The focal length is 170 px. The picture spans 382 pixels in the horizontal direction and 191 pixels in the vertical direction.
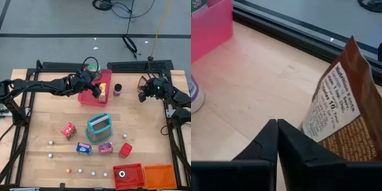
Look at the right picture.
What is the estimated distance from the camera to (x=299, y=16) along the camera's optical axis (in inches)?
69.96

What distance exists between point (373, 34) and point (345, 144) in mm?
1785

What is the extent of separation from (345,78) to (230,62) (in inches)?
7.59

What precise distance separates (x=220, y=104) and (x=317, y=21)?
1.732 meters

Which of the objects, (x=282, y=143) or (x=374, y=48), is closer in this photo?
(x=282, y=143)

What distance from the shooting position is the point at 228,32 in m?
0.274

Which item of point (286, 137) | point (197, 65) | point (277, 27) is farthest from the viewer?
point (277, 27)

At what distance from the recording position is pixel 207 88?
0.751ft

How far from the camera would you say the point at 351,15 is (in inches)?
70.69

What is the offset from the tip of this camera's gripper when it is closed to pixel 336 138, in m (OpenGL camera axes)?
(0.038, -0.008, -0.007)

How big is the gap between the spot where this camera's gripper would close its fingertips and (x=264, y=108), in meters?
0.110

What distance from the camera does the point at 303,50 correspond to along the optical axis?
0.891 feet

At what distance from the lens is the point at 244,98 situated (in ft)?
0.733

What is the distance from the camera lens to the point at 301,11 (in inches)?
71.82

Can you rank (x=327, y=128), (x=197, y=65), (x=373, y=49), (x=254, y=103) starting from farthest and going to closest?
(x=373, y=49), (x=197, y=65), (x=254, y=103), (x=327, y=128)

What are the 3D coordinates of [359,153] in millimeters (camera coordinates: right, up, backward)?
(39, -31, -99)

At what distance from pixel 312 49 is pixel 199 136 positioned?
0.197m

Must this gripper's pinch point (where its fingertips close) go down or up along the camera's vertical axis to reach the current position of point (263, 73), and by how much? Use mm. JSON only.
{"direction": "up", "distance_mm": 52}

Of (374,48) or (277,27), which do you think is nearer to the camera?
(277,27)

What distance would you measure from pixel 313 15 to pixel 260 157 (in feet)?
6.348

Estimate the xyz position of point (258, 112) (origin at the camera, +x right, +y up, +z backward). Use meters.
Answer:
(-0.035, -0.022, -0.214)

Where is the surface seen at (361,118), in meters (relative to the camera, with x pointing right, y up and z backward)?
(0.040, -0.013, -0.100)

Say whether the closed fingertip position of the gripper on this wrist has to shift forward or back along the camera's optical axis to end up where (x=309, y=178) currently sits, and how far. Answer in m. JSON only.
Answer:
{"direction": "back", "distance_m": 0.054}

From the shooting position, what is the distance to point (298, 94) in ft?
0.758

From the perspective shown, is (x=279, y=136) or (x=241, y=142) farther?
(x=241, y=142)

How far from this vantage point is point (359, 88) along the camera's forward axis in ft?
0.338

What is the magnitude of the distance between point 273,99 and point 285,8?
6.211ft
